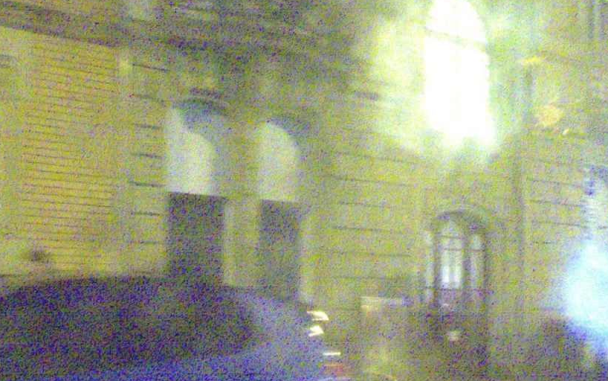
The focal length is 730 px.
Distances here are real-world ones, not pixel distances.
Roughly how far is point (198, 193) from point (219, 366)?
498 cm

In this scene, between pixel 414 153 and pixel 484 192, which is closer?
pixel 414 153

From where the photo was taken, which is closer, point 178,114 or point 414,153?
point 178,114

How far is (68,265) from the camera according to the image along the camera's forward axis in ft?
24.6

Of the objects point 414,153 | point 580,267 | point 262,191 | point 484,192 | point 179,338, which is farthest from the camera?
point 580,267

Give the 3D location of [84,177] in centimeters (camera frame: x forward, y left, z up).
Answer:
(773, 236, 14)

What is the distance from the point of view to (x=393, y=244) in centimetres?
1022

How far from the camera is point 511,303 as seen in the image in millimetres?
11732

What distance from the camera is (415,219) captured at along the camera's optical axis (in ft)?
35.0

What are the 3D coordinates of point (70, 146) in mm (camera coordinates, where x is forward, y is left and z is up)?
(7668, 2476, 446)

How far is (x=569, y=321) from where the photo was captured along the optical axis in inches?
446

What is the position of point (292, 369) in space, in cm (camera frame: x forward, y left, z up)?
(450, 7, -107)

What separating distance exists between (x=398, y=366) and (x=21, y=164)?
5.56m

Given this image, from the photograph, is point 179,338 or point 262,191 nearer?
point 179,338

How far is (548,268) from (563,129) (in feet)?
7.25

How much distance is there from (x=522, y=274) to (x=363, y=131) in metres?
3.73

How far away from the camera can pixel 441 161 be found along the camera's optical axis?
11.1 meters

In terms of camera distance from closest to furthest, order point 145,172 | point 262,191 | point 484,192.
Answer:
1. point 145,172
2. point 262,191
3. point 484,192

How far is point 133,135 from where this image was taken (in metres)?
8.06

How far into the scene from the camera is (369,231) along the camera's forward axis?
10007mm

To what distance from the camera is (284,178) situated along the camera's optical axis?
9.61 meters

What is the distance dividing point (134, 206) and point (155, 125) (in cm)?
93

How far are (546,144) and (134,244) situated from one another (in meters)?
7.39
